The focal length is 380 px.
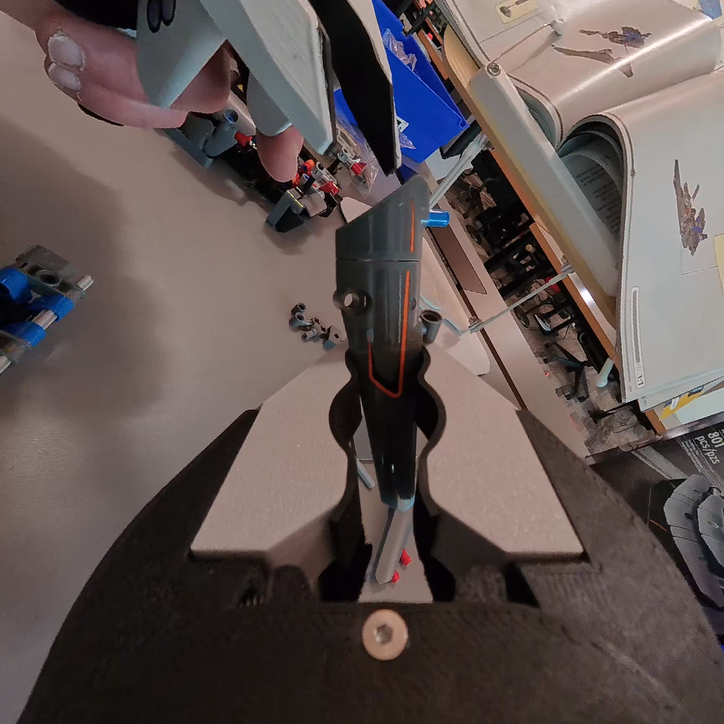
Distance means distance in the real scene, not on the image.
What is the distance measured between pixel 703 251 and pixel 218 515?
0.40 meters

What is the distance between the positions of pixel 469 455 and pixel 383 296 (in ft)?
0.17

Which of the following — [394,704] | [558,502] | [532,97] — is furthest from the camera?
[532,97]

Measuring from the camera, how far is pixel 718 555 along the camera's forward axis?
390 mm

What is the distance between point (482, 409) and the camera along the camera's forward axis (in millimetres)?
92

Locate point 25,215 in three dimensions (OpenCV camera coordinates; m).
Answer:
(-0.152, -0.066, 0.189)

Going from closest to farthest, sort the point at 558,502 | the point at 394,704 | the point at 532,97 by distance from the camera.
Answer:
the point at 394,704 → the point at 558,502 → the point at 532,97

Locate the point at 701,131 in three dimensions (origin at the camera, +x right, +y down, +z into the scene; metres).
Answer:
(0.263, -0.176, 0.279)

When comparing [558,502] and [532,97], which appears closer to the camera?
[558,502]

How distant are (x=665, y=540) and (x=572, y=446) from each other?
0.15 metres

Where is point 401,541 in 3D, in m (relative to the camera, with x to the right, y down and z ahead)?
(0.025, 0.109, 0.224)

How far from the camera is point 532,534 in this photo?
63 millimetres

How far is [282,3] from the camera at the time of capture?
0.294 feet

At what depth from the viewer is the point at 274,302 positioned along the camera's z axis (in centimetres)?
27.0

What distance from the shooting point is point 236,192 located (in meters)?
0.30

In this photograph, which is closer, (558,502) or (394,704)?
(394,704)

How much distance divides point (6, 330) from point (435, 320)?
0.497 feet

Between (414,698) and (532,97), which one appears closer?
(414,698)

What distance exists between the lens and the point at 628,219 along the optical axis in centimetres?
25.2

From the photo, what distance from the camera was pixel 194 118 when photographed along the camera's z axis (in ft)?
0.90

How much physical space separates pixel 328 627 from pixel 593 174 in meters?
0.39

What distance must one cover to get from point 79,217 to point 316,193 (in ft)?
0.55

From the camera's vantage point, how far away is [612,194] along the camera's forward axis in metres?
0.31
